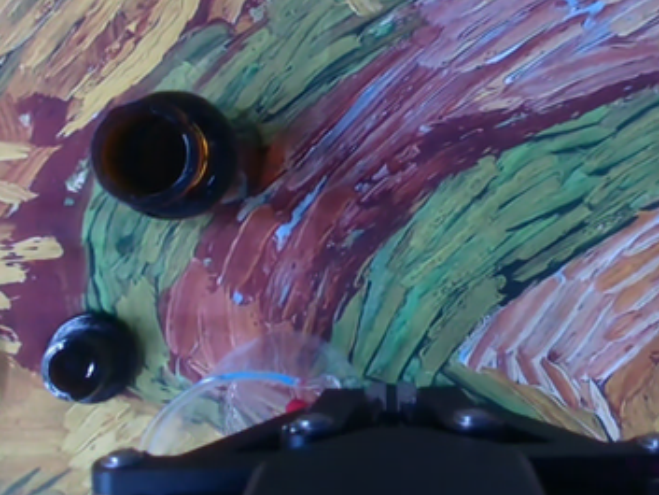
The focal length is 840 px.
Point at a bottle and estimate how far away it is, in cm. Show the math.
Position in the image: (174, 161)
Edge pixels: (175, 92), (175, 217)
Size in pixels = 217 - 92 = 125 px
Physical size ≈ 5.1 cm
Distance = focal length · physical size / size in pixels = 840 · 5.1 / 125 = 34.3 cm
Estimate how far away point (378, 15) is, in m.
0.428
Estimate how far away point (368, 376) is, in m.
0.426
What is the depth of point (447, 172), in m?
0.427
